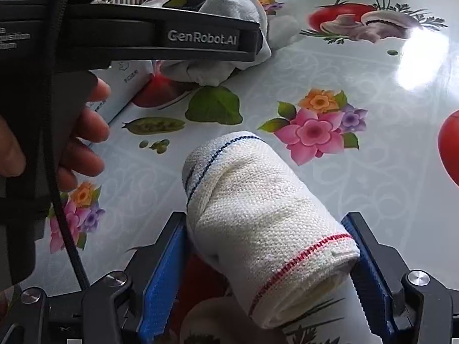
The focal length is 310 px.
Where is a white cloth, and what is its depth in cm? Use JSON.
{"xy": [258, 225], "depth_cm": 9.4}
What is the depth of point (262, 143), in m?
0.124
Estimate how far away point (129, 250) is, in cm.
14.6
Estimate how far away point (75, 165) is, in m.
0.130
